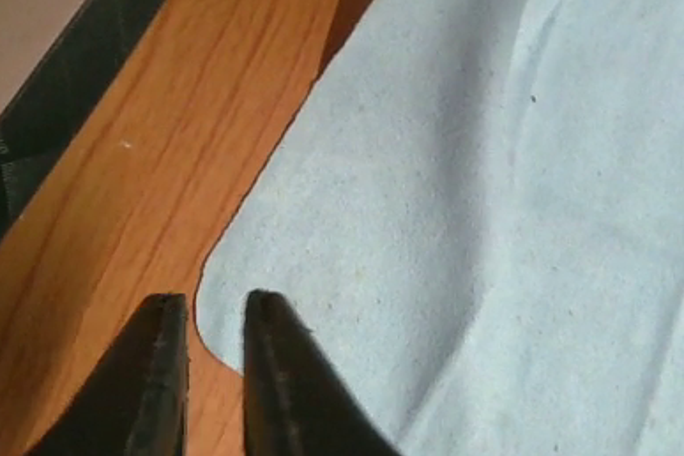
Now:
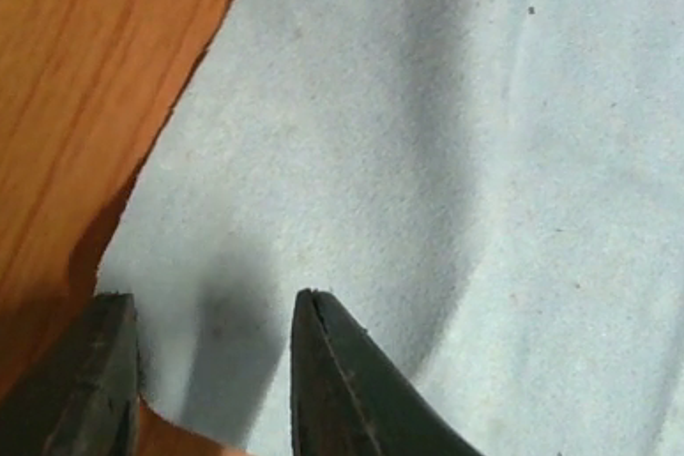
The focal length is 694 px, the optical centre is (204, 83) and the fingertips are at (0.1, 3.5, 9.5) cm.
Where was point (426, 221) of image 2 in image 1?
[452, 252]
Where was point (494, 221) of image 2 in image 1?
[503, 257]
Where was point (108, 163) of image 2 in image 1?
[219, 195]
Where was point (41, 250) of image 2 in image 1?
[169, 255]
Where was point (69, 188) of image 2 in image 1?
[191, 212]
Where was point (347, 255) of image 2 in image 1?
[392, 274]
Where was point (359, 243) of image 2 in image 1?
[401, 266]
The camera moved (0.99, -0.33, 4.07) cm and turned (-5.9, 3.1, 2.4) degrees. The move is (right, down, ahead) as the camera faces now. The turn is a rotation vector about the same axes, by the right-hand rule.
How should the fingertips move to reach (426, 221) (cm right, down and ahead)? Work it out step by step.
Same point in image 1: (452, 252)
Lens distortion: small
With the camera's turn undone = (452, 252) rotated by (5.9, -3.1, -2.4) degrees = (411, 166)
Disparity in y = 166 - 221 = -55 px
Pixels from centre = 166 - 83 = 83 px
Depth = (focal length * move down - pixels from centre * move ahead) / disparity = (694 * (-0.33) - 83 * 4.07) / (-55) = (-229.02 - 337.81) / (-55) = -566.83 / (-55) = 10.3 cm
Right of the camera = (x - centre x) * depth / focal length = (426 - 204) * 10.3 / 694 = 3.3 cm
Down from the camera = (y - centre y) * depth / focal length = (221 - 83) * 10.3 / 694 = 2.0 cm
Offset = (right, down, depth) - fingertips = (3.3, 2.0, 10.3) - (0.1, 3.5, 9.5) = (3.2, -1.5, 0.8) cm
Is that point where the fingertips would close? maybe
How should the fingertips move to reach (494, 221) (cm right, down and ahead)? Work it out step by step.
Same point in image 1: (503, 257)
Lens distortion: small
With the camera's turn undone = (503, 257) rotated by (5.9, -3.1, -2.4) degrees = (460, 169)
Disparity in y = 169 - 221 = -52 px
Pixels from centre = 169 - 83 = 86 px
Depth = (focal length * move down - pixels from centre * move ahead) / disparity = (694 * (-0.33) - 86 * 4.07) / (-52) = (-229.02 - 350.02) / (-52) = -579.04 / (-52) = 11.1 cm
Right of the camera = (x - centre x) * depth / focal length = (494 - 204) * 11.1 / 694 = 4.6 cm
Down from the camera = (y - centre y) * depth / focal length = (221 - 83) * 11.1 / 694 = 2.2 cm
Offset = (right, down, depth) - fingertips = (4.6, 2.2, 11.1) - (0.1, 3.5, 9.5) = (4.5, -1.3, 1.6) cm
Is that point where the fingertips would close? no
